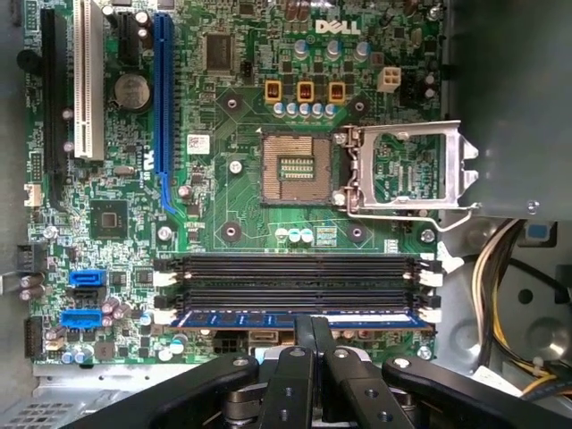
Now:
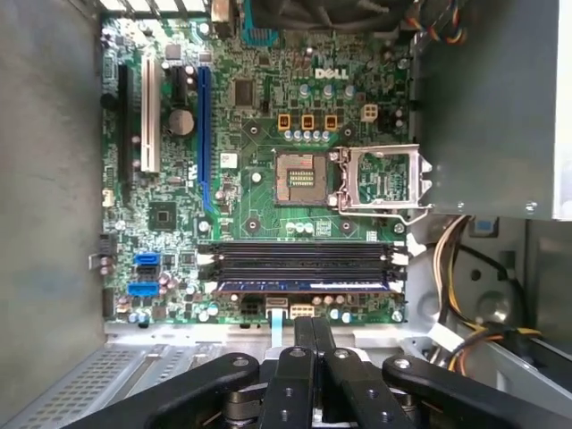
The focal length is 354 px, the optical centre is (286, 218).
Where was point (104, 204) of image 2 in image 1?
[27, 203]
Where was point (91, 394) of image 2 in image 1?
out of view
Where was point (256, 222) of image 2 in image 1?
[236, 227]
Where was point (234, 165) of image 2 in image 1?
[206, 151]
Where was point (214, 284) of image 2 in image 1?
[178, 313]
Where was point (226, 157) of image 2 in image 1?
[195, 140]
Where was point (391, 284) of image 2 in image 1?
[420, 314]
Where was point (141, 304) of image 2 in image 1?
[81, 338]
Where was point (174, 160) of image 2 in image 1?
[124, 143]
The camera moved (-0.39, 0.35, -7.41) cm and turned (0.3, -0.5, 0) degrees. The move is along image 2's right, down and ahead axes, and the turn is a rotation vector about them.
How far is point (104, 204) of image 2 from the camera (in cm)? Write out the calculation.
Same point in image 1: (27, 203)
Lens distortion: small
With the camera's turn undone = (27, 203) rotated by (-0.3, 0.5, 0) degrees = (32, 205)
Disparity in x = 32 - 104 = -72 px
Pixels from centre = 32 - 286 = -254 px
Depth = (focal length * move right - pixels from centre * move ahead) / disparity = (354 * (-0.39) - (-254) * (-7.41)) / (-72) = (-138.06 - 1882.14) / (-72) = -2020.2 / (-72) = 28.1 cm
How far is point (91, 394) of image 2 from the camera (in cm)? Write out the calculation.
Same point in image 1: out of view, so can't triangulate
Depth: about 21.3 cm
